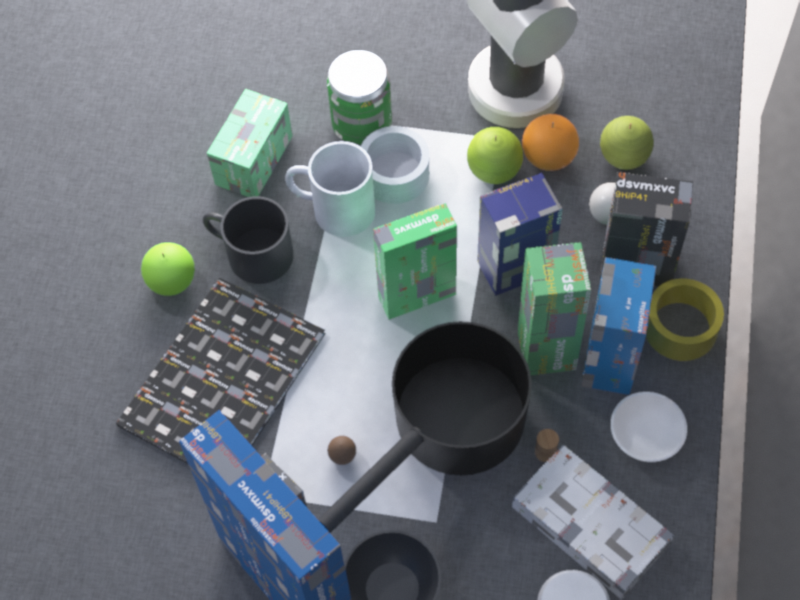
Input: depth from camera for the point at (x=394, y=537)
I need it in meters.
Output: Roughly 1.67 m.
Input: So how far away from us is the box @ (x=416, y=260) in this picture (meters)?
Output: Roughly 1.74 m.
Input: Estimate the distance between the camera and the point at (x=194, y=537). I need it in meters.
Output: Roughly 1.71 m.
